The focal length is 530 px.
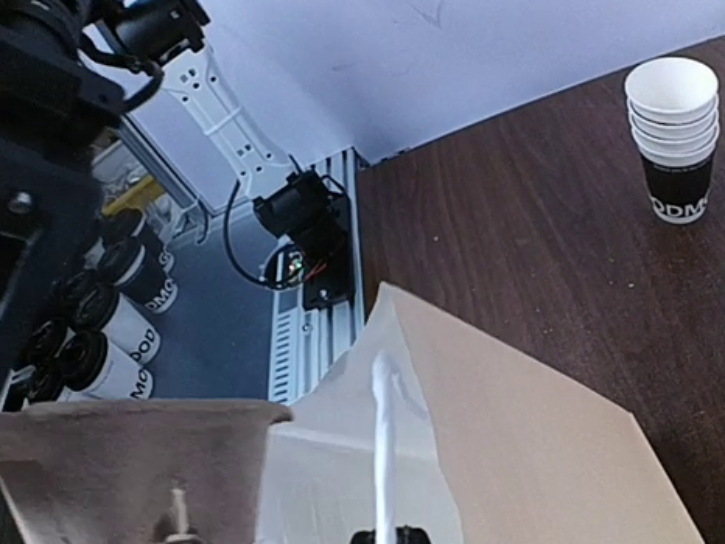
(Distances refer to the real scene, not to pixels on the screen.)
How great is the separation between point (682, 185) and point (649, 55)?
16.64 inches

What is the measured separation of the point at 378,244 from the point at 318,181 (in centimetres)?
11.6

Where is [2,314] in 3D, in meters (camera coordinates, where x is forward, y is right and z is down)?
(0.120, -0.097, 0.011)

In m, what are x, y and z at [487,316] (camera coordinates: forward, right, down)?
(0.536, 0.129, 0.046)

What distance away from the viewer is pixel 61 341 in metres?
0.69

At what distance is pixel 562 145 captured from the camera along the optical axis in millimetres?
641

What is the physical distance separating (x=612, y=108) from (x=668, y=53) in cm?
18.5

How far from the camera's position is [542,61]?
73.9 centimetres

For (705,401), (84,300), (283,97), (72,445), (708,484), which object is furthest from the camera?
(283,97)

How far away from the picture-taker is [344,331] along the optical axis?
2.003 ft

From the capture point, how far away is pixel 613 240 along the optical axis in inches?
20.35

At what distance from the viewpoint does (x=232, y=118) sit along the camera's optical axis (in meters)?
0.52

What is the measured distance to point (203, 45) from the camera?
0.46 meters

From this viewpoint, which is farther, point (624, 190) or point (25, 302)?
point (624, 190)

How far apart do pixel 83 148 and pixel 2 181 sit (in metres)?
0.03

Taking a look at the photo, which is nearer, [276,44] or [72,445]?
[72,445]

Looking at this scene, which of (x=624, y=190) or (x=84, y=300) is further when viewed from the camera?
(x=84, y=300)

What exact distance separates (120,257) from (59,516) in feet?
2.28

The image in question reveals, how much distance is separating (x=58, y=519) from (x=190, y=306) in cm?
69.2

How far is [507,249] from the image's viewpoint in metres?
0.58

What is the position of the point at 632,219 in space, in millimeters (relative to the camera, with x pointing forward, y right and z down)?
(521, 293, -57)

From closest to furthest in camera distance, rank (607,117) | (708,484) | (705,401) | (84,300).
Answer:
1. (708,484)
2. (705,401)
3. (607,117)
4. (84,300)

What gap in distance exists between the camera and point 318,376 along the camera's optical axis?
0.59 m
